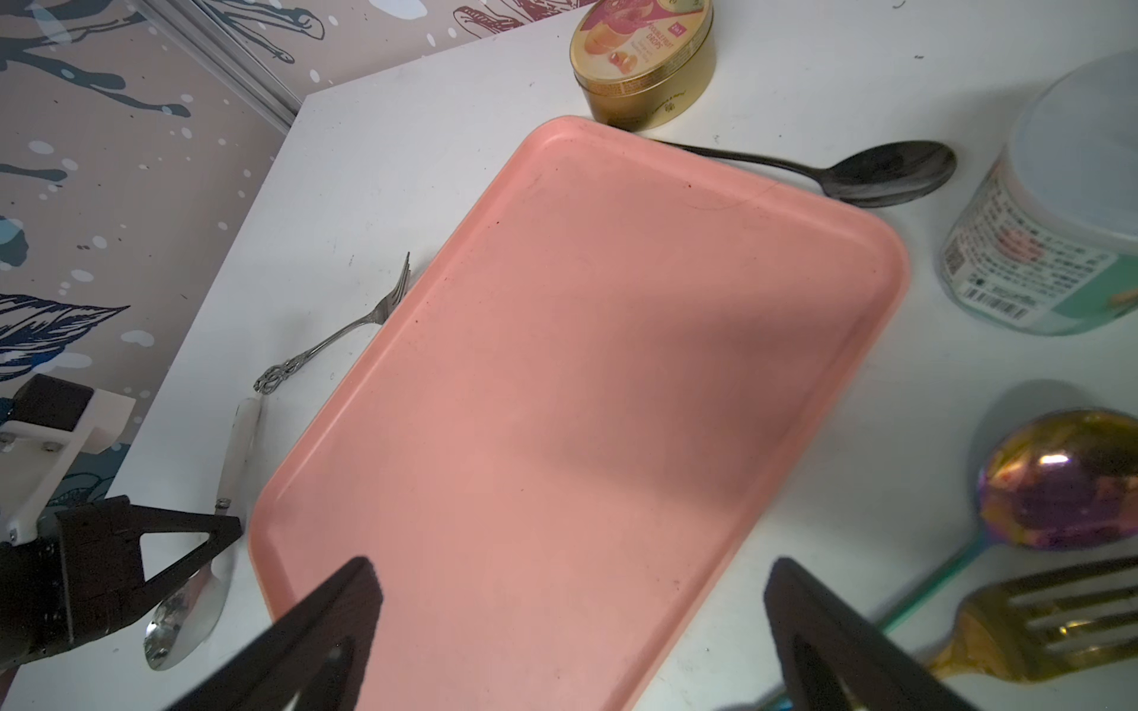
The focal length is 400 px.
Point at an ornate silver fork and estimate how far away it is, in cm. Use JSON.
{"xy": [274, 376], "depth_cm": 36.2}
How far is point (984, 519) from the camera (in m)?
0.155
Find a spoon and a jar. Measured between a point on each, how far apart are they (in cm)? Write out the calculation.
Spoon: pixel (891, 173), depth ≈ 20.8 cm
Jar: pixel (642, 48), depth ≈ 26.6 cm
Gap in the image plane ≈ 15.8 cm
Depth gap = 26.6 - 20.8 = 5.8 cm
Straight-line distance = √(gap in the image plane² + depth gap²) = √(15.8² + 5.8²) = 16.8 cm
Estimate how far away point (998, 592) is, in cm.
14.6
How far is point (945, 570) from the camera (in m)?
0.154
